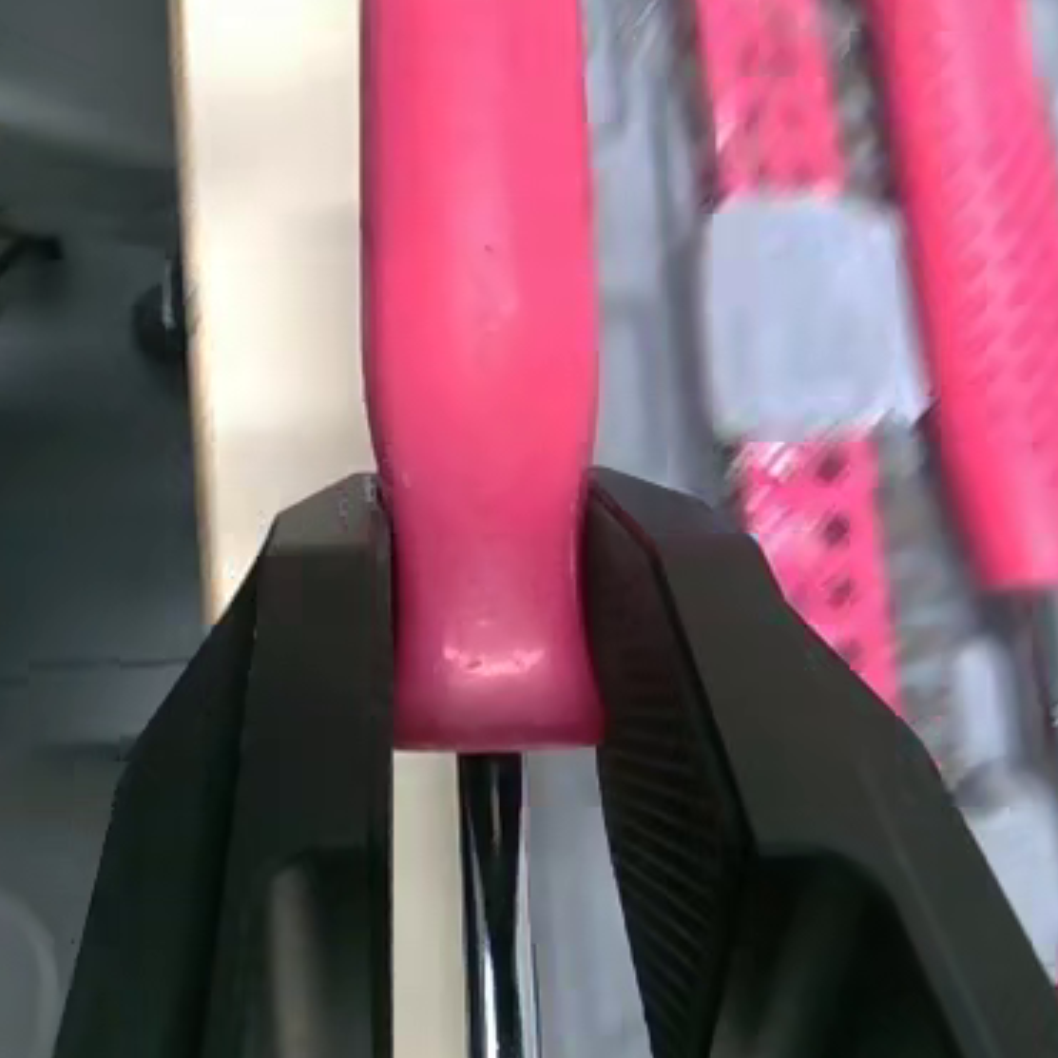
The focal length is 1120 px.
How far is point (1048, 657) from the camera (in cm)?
13.9
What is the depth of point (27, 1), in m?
0.264
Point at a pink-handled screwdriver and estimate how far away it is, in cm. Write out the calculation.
Pixel: (477, 252)
Opposite edges: (373, 439), (593, 436)
Size in the image = sqrt((593 - 373)**2 + (439 - 436)**2) = 220 px
True size ~ 1.8 cm
Depth = focal length * true size / size in the image = 1120 * 1.8 / 220 = 9.2 cm
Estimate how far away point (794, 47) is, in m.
0.148
